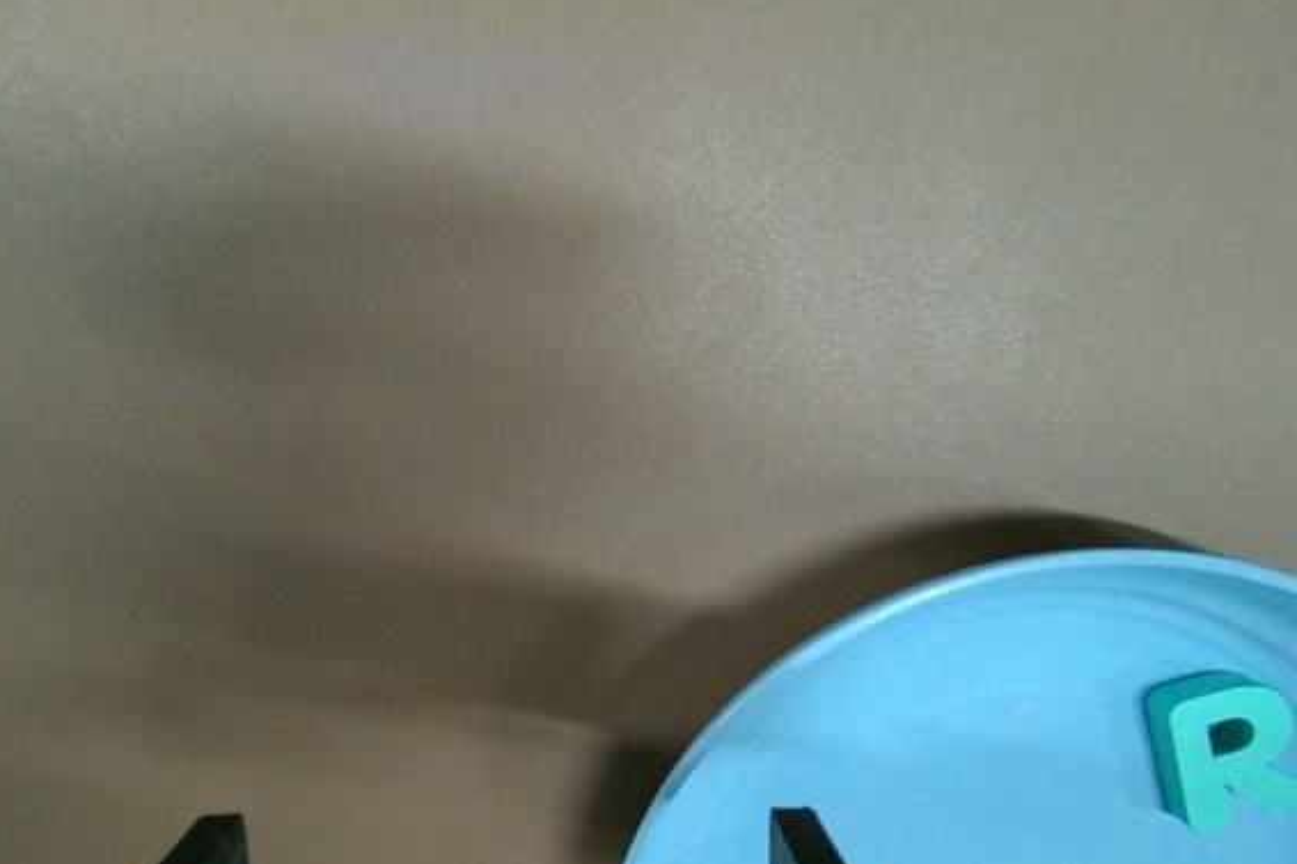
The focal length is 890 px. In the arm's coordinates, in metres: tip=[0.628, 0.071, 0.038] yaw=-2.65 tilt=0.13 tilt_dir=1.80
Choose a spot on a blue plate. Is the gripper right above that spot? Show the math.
Blue plate: pixel (963, 734)
Where the gripper would land: (526, 714)
Gap right in the image ≈ 0.100 m
Gap up in the image ≈ -0.004 m
Image right, in the arm's axes = (cos(yaw), sin(yaw)) = (cos(-2.65), sin(-2.65)) = (-0.882, -0.472)
Image up, in the arm's axes = (-sin(yaw), cos(yaw)) = (0.472, -0.882)
Move = gap right × image right + gap up × image up = 0.100 × (-0.882, -0.472) + (-0.004) × (0.472, -0.882) = (-0.090, -0.044) m
Target = tip + move = (0.628, 0.071) + (-0.090, -0.044) = (0.538, 0.027) m
Distance to move = √((-0.090)² + (-0.044)²) = 0.100 m
Lined up (within 0.02 m)? 0.100 ≥ 0.02, so no
